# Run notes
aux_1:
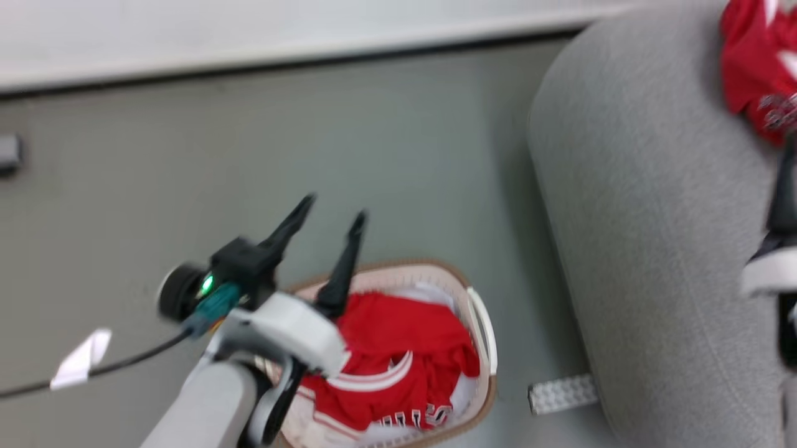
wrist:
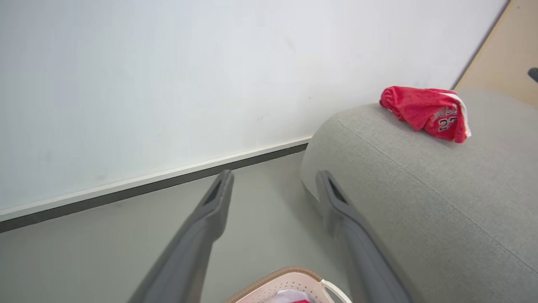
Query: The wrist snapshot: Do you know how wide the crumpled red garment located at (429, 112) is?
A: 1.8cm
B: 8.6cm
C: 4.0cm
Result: B: 8.6cm
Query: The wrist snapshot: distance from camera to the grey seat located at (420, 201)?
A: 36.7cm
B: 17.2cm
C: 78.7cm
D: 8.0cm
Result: A: 36.7cm
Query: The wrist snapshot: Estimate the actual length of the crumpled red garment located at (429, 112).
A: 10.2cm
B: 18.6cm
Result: B: 18.6cm
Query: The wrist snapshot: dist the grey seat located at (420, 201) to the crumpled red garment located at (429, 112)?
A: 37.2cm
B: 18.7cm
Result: B: 18.7cm
